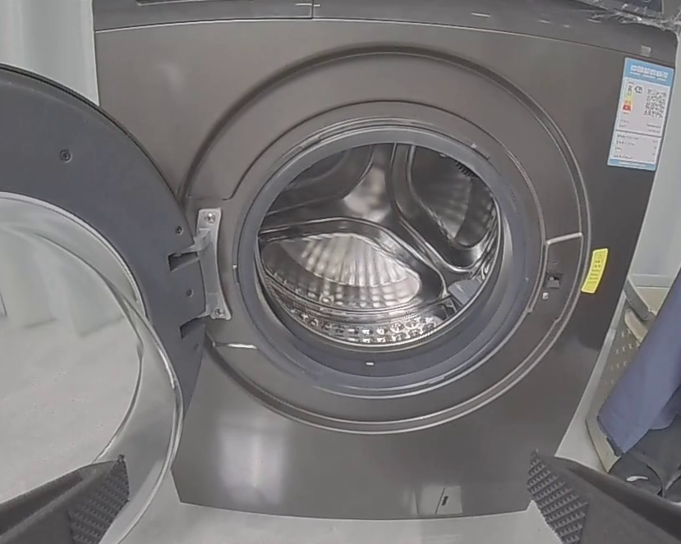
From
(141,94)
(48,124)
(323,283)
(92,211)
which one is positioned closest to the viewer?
(48,124)

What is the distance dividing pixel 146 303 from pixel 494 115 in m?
0.37

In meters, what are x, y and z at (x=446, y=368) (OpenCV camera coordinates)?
(0.128, 0.116, 0.504)

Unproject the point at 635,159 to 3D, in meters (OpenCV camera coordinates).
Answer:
(0.311, -0.114, 0.388)

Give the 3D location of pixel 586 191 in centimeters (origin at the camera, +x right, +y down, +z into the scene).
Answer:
(25.7, -8.1, 40.5)

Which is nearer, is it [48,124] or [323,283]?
[48,124]

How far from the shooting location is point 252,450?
567mm

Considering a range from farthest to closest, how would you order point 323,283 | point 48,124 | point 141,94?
point 323,283 → point 141,94 → point 48,124

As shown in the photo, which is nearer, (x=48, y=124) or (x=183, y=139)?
(x=48, y=124)

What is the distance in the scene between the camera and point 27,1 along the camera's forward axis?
0.68 m

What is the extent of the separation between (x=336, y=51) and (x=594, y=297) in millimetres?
393

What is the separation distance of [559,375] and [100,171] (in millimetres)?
554

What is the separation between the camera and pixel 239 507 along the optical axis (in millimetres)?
634

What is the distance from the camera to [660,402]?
0.38 m

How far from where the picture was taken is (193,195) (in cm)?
41.5

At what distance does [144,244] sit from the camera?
1.115ft

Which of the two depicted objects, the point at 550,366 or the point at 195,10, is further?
the point at 550,366

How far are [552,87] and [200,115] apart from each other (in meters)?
0.33

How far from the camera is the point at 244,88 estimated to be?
0.36 metres

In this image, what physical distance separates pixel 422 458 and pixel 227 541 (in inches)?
13.42

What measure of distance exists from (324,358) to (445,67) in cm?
35.7

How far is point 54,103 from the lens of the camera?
24.1 cm

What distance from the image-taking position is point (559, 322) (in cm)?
47.7
